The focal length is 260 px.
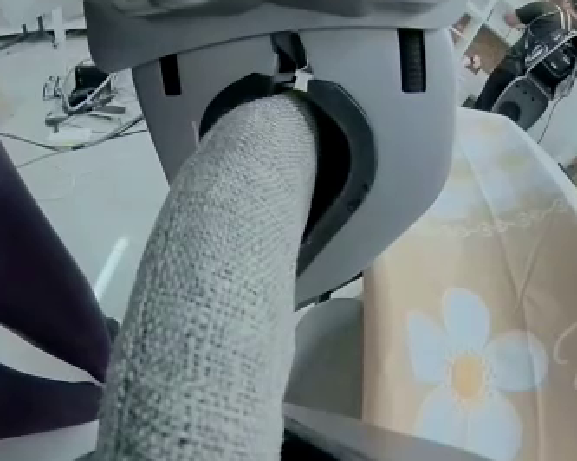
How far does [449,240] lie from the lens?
30.0cm

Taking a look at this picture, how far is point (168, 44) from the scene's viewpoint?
3.40 inches

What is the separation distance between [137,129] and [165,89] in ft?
4.481

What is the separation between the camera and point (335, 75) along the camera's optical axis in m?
0.086

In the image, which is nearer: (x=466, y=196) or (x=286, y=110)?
(x=286, y=110)

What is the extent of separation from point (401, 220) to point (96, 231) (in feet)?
3.489

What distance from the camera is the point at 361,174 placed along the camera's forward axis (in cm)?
10.4

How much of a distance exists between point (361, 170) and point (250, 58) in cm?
5.9

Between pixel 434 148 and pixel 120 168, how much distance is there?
4.088 feet

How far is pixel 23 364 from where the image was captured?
0.472m

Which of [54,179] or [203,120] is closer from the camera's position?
[203,120]

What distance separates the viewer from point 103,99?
1228 millimetres

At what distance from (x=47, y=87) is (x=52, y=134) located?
21.55 inches

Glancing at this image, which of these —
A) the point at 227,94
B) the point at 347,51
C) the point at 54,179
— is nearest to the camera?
the point at 347,51

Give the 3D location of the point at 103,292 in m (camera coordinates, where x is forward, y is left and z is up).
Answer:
(0.733, 0.638, -0.199)

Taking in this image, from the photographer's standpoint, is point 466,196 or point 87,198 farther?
point 87,198

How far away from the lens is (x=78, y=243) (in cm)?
78.7

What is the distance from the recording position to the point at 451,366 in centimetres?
22.9

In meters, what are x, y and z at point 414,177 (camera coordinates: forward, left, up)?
(0.101, -0.049, 0.021)

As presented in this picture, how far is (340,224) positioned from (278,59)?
6.9 cm

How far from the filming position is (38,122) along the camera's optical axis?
3.374 ft

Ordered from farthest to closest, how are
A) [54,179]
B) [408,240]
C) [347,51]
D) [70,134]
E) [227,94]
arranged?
[70,134] → [54,179] → [408,240] → [227,94] → [347,51]

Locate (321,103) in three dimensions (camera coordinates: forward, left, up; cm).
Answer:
(9.3, -1.3, 4.6)
